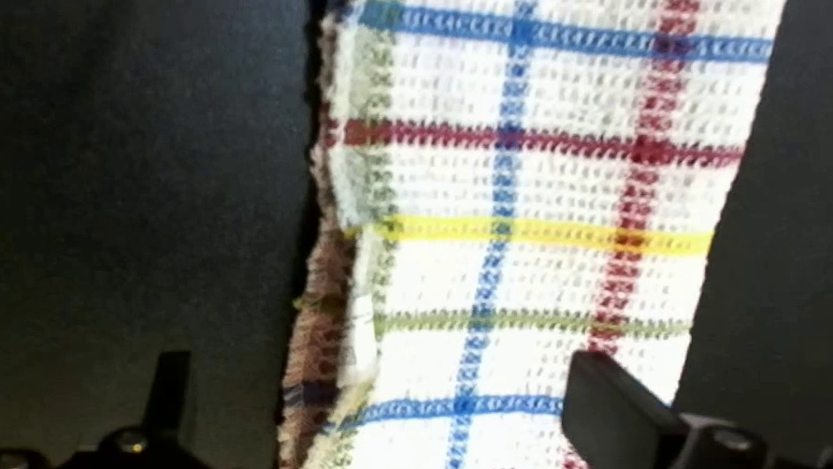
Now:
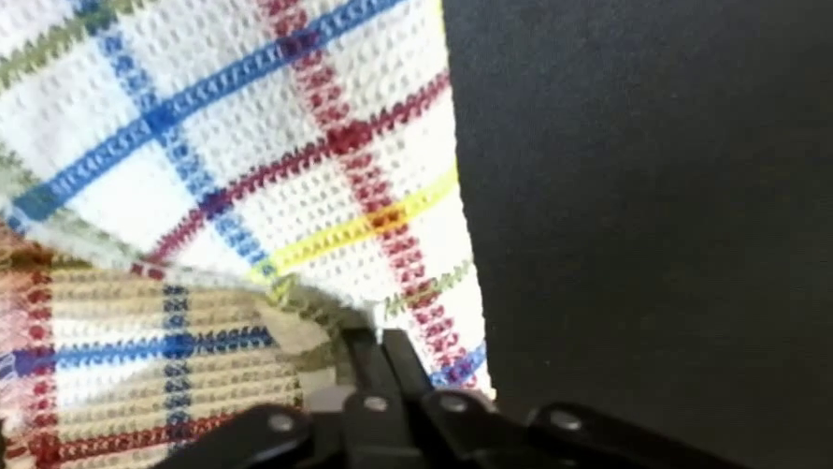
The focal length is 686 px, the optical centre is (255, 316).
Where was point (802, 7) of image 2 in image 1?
out of view
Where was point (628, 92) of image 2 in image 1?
out of view
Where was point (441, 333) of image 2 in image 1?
out of view
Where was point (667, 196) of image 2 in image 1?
out of view
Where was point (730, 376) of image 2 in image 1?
out of view
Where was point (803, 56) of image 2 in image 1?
out of view
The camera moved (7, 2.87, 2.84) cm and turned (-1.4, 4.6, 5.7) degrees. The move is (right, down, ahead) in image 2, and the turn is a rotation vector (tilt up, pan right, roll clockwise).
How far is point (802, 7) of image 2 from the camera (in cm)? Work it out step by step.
Same point in image 1: out of view, so can't triangulate
Estimated depth ≈ 27.2 cm
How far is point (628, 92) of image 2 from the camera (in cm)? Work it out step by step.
Same point in image 1: out of view, so can't triangulate
Estimated depth ≈ 25.0 cm
